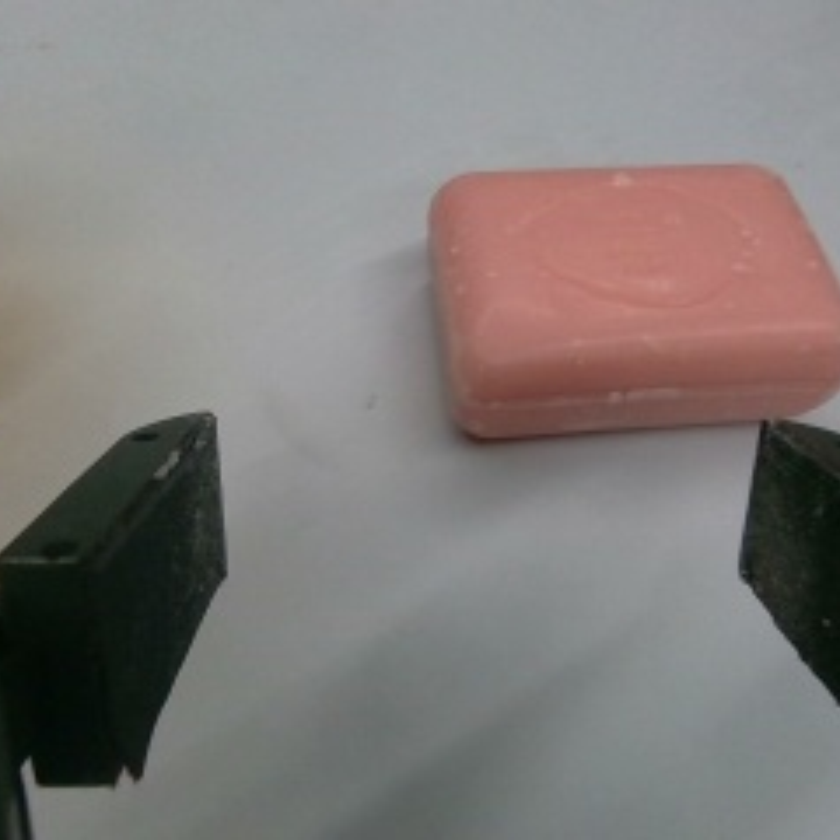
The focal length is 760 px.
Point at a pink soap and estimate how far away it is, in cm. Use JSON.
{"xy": [638, 288], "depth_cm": 13.9}
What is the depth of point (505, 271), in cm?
14.0
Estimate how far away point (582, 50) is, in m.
0.228
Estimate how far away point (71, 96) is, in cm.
20.5
